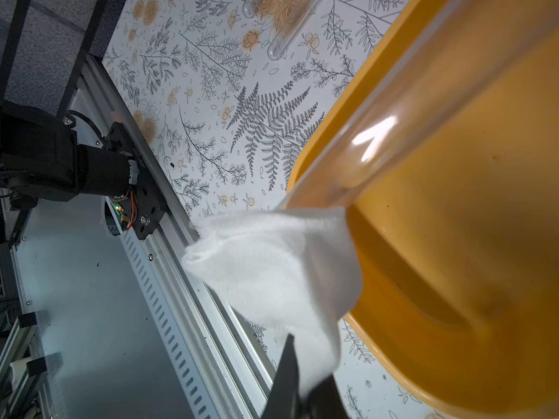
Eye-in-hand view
Need to know the nearer one: the spot at pixel (523, 333) or the spot at pixel (326, 92).
spot at pixel (523, 333)
What's the depth of the spot at pixel (206, 305) in this frame in cm? Number only.
29.2
Find the distance between the shallow orange plastic tray near (506, 261) and the camera. Measure in cm. Number only.
13.8
Compare the spot at pixel (373, 234) with the spot at pixel (85, 64): which one is closer to the camera?
spot at pixel (373, 234)
Judging by depth only, is the spot at pixel (455, 360) nearer to the viewer than the spot at pixel (71, 338)? Write 1 for yes and 0 for no.
1
